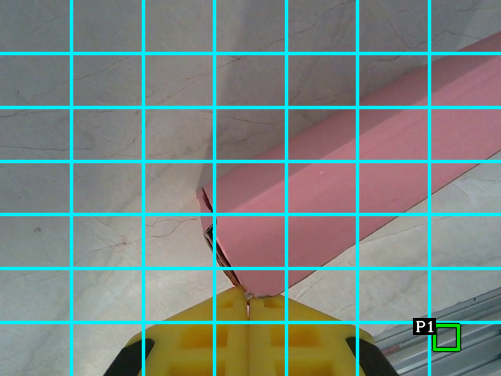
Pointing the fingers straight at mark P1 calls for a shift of 19.6 cm right and 18.9 cm down.
